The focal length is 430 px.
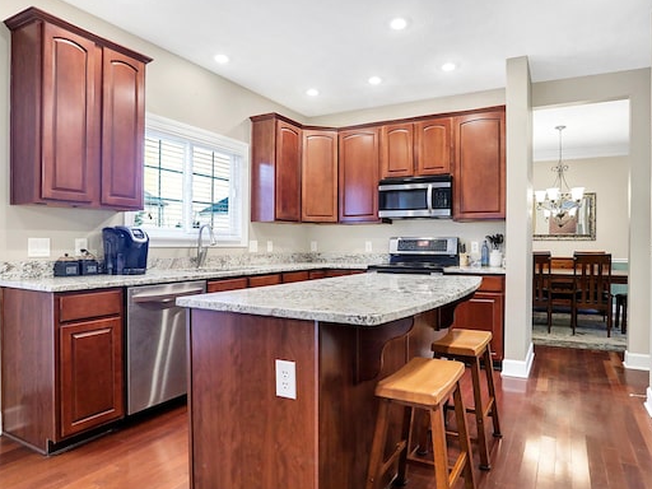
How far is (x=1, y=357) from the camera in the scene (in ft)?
8.69

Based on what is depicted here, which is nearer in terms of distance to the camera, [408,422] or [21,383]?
[408,422]

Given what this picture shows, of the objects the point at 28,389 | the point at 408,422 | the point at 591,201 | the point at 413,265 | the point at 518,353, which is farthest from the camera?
the point at 591,201

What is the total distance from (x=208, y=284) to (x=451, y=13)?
2580 mm

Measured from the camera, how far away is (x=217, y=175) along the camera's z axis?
429 centimetres

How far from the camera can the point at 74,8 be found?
9.94ft

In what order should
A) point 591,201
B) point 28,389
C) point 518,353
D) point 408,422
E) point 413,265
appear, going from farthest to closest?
point 591,201, point 413,265, point 518,353, point 28,389, point 408,422

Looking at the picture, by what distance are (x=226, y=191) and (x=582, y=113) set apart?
14.6ft

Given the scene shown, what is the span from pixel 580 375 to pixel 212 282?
313cm

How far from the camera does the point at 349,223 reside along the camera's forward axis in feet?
16.4

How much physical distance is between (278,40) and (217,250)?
6.36ft

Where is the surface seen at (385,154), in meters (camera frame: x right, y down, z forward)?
(0.65, -0.98, 4.66)

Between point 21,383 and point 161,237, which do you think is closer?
point 21,383

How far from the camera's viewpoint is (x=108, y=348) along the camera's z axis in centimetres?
258

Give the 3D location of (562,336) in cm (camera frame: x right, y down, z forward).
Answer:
(280, 109, 490)

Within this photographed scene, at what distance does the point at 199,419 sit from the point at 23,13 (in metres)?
2.48

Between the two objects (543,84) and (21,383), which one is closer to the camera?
(21,383)

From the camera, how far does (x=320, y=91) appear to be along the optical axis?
181 inches

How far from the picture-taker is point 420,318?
220cm

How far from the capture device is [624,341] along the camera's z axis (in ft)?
15.0

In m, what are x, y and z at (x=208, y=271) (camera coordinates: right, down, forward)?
(-0.90, 0.21, 3.37)

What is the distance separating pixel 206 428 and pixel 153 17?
9.33 feet

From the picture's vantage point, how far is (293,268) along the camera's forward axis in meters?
4.22
